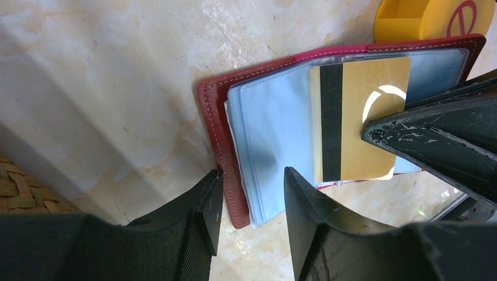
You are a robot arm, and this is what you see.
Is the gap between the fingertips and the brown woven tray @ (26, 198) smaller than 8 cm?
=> No
